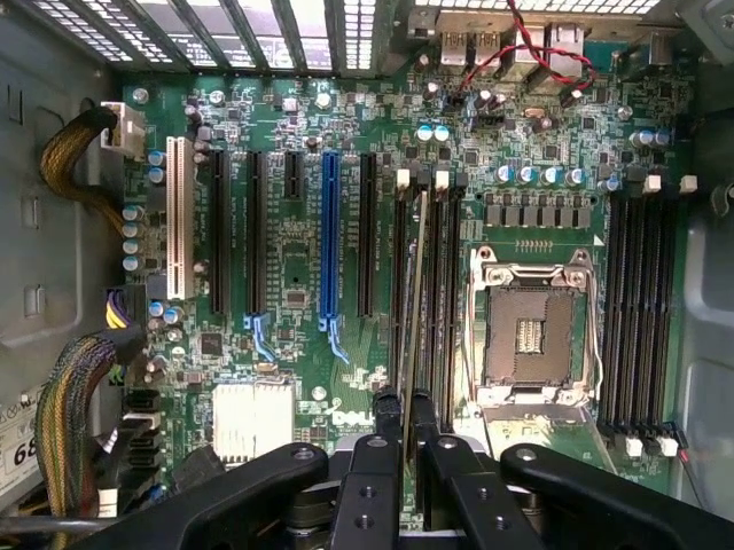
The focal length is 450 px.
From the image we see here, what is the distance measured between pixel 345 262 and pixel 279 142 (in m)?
0.076

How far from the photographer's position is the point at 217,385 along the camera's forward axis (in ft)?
0.847

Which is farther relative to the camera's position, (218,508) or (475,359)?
(475,359)

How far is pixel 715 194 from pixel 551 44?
0.398 feet

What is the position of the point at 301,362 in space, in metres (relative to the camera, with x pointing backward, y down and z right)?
(-0.258, 0.047, -0.037)

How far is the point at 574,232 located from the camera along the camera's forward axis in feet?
0.841

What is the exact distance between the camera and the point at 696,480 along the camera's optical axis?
248mm

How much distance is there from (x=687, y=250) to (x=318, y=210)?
0.704 ft

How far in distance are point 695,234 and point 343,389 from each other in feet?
0.724

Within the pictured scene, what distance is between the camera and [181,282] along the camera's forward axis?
0.238 metres

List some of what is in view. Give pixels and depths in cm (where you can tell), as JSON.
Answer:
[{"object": "empty processor socket", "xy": [533, 332], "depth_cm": 25.9}, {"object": "ram", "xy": [418, 285]}]

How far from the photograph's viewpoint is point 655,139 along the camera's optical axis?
247 millimetres

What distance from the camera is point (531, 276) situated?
256 mm

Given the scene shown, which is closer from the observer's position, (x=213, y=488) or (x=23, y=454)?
(x=213, y=488)

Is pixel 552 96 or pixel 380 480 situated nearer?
pixel 380 480

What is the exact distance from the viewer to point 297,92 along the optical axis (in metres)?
0.247

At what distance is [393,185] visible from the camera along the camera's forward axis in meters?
0.252

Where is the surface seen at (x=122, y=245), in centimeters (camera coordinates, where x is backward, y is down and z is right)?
(-25.6, -2.0, -13.9)
